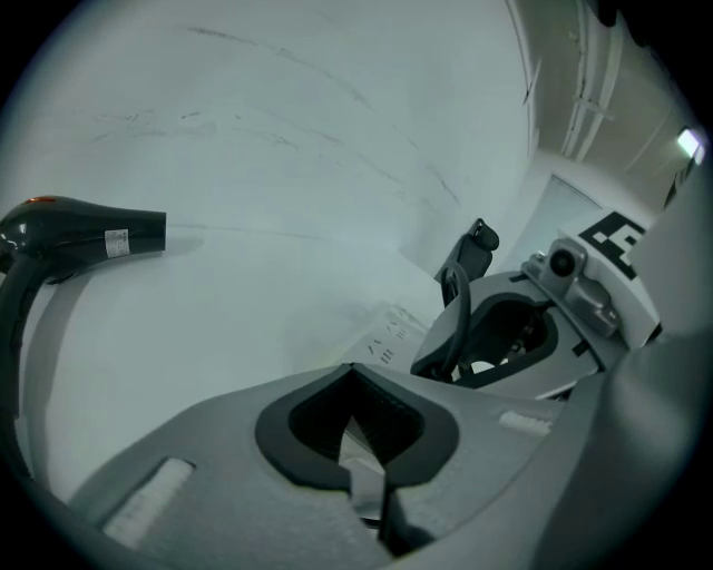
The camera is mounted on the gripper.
Question: Looking at this photo, what's the depth of the point at x=267, y=163? Report lengths in centimetres. Reply in plain English.
Answer: The depth is 23 cm.

Question: Which is at less depth: the point at x=236, y=285 or the point at x=375, y=188? Reply in plain English.
Answer: The point at x=236, y=285 is the nearer one.

Question: Which one is more distant from the lens: the point at x=247, y=353 or the point at x=375, y=218? Reply in plain English.
Answer: The more distant is the point at x=375, y=218.

Question: Compute the depth of the point at x=287, y=265 in camera coordinates. Report lengths in centimetres. Reply in plain English.
Answer: 25 cm, roughly.

Question: what is distance of the point at x=446, y=262 to the camera
Report lengths in centimetres. Reply in plain English.
Answer: Its depth is about 105 cm.

Question: Q: distance between the point at x=375, y=218 and the point at x=236, y=285? Report lengths in centimetres. Reply in plain English.
Answer: That's roughly 41 cm.

